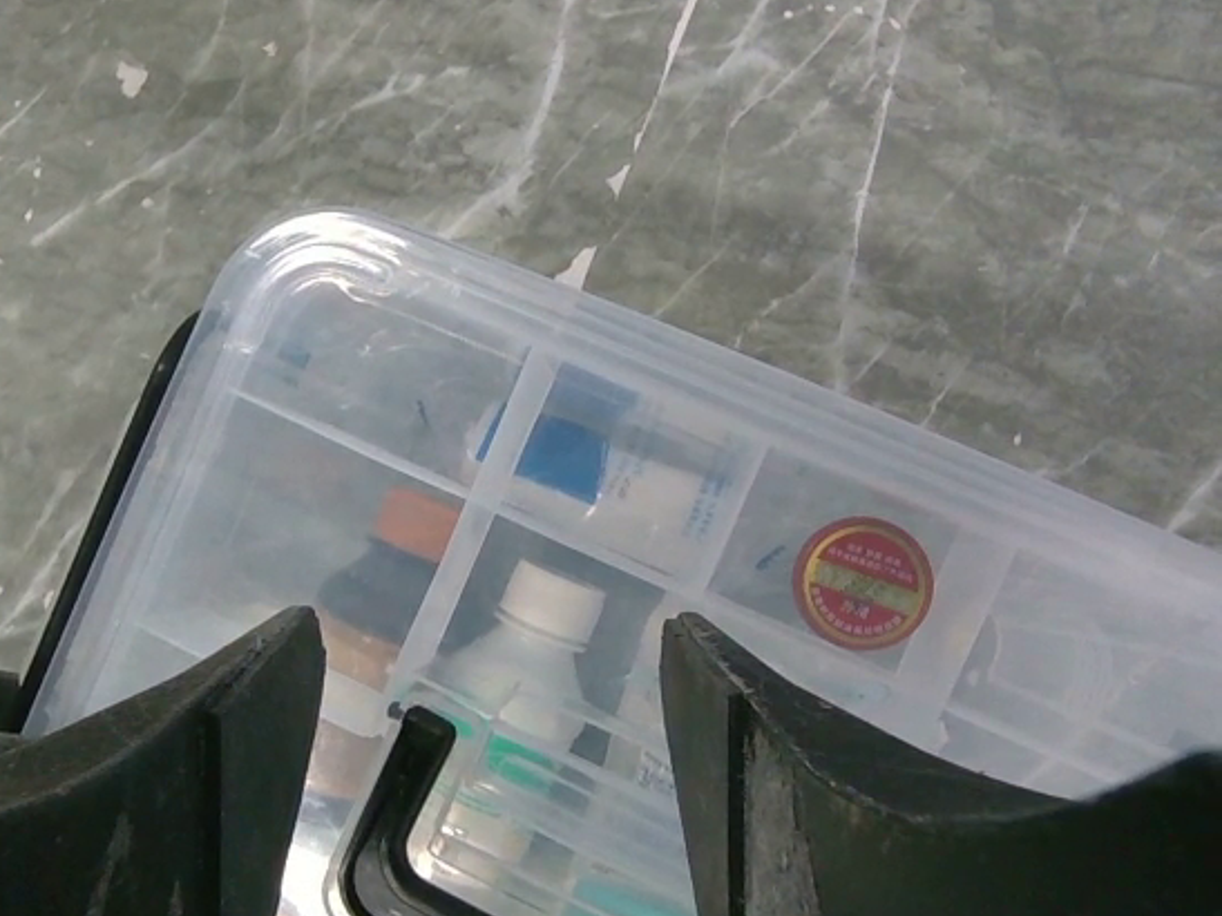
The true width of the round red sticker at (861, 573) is 0.9 in.
